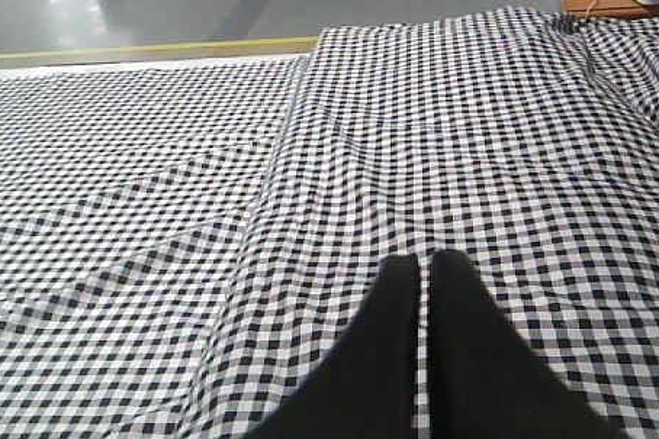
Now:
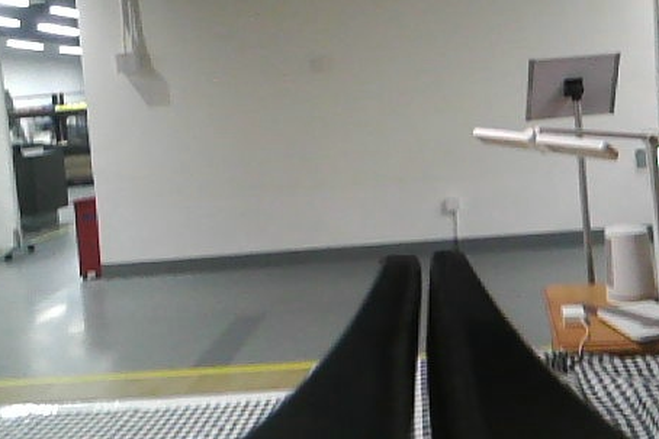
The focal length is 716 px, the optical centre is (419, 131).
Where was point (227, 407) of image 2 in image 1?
[244, 67]
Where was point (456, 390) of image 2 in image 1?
on the gripper
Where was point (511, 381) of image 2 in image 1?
on the gripper
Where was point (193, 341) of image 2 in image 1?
[207, 17]
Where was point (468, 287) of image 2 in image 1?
on the gripper
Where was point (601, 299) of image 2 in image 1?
out of view
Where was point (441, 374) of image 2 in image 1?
on the gripper
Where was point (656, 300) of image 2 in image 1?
out of view
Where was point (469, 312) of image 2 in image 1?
on the gripper
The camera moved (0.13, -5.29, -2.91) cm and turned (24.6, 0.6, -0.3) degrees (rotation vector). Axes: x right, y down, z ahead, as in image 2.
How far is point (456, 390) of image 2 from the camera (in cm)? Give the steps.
Same point in image 1: it moves with the camera, so can't triangulate
Depth ~ 7.7 cm
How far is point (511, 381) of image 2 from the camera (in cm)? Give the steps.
Same point in image 1: it moves with the camera, so can't triangulate
Depth ~ 7.8 cm
